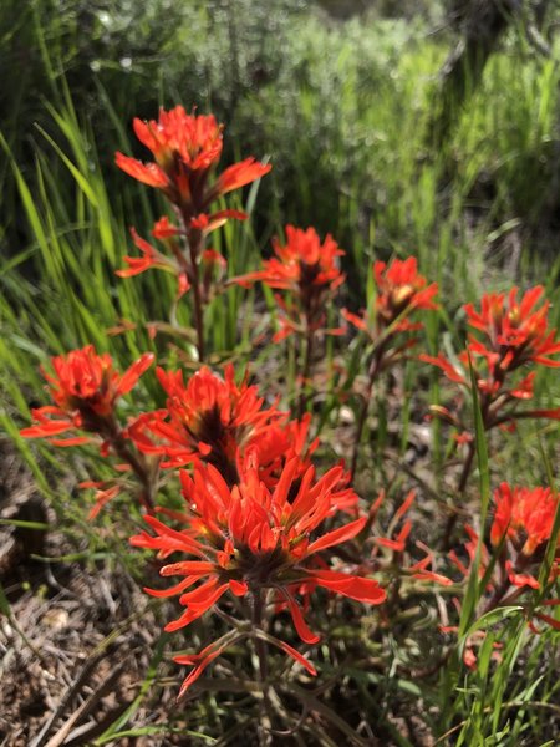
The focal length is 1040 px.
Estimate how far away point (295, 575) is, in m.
0.26
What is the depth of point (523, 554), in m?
0.30
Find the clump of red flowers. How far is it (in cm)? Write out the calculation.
Location: (255, 545)
Opposite edges: (136, 545), (360, 530)
Apparent size = sqrt((360 - 136)**2 + (545 - 530)**2) = 225 px
Actual size ~ 5.5 cm
Depth = focal length * actual size / apparent size = 1040 * 5.5 / 225 = 25.4 cm
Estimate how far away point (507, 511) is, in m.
0.30
